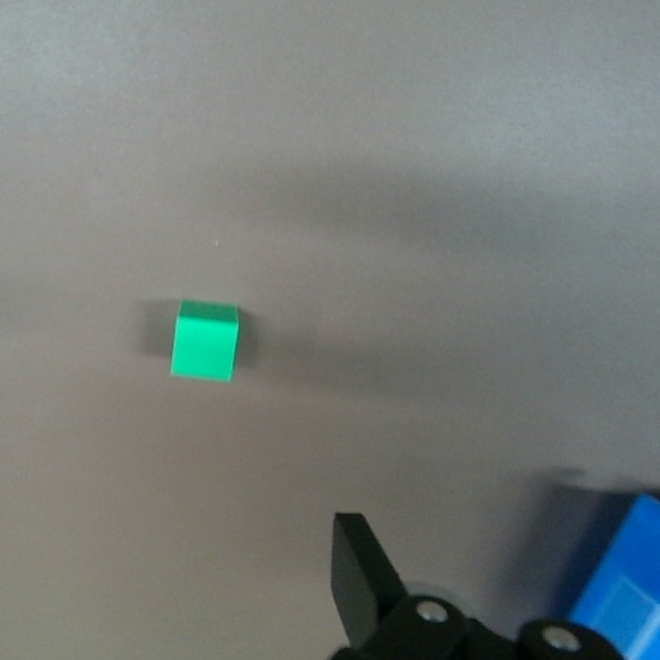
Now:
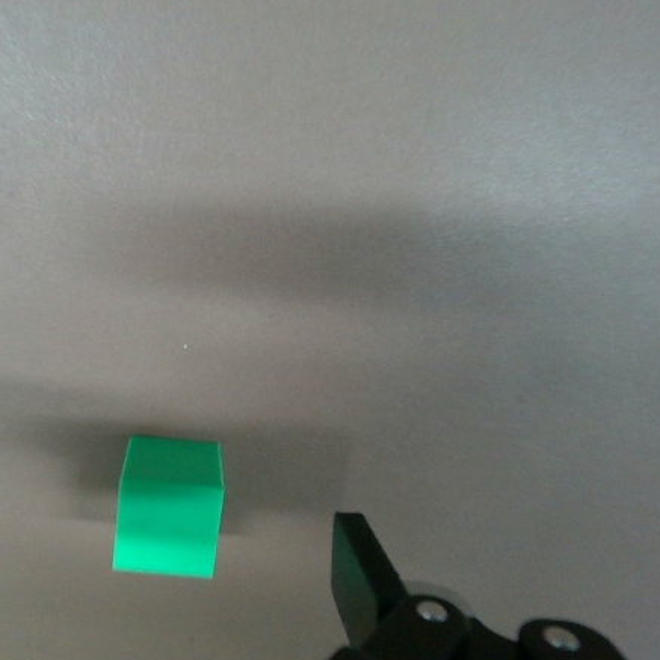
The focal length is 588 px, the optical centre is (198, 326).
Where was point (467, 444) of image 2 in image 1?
[395, 308]
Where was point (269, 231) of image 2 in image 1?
[275, 175]
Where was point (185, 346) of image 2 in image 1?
[224, 244]
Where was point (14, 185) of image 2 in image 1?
[126, 146]
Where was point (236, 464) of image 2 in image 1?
[253, 317]
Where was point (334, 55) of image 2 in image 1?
[315, 70]
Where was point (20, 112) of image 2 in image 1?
[131, 103]
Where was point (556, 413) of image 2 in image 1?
[450, 289]
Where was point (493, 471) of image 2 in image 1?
[411, 326]
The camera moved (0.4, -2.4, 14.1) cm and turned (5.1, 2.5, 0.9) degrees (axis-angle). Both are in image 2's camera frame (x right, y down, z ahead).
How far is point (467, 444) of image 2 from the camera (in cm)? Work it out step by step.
Match in image 1: (395, 308)
Lens distortion: small
Without the rotation = (395, 308) rotated by (-5.1, -2.5, -0.9) degrees = (367, 357)
Parallax in x = 367 - 467 = -100 px
Pixels from centre = 367 - 198 = 169 px
Depth = (focal length * move right - pixels from centre * move ahead) / parallax = (588 * 0.4 - 169 * 14.1) / (-100) = (235.2 - 2382.9) / (-100) = -2147.7 / (-100) = 21.5 cm
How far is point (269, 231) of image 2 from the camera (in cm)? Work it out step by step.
Match in image 1: (275, 175)
Lens distortion: small
Without the rotation = (275, 175) rotated by (-5.1, -2.5, -0.9) degrees = (246, 229)
Parallax in x = 246 - 269 = -23 px
Pixels from centre = 246 - 198 = 48 px
Depth = (focal length * move right - pixels from centre * move ahead) / parallax = (588 * 0.4 - 48 * 14.1) / (-23) = (235.2 - 676.8) / (-23) = -441.6 / (-23) = 19.2 cm
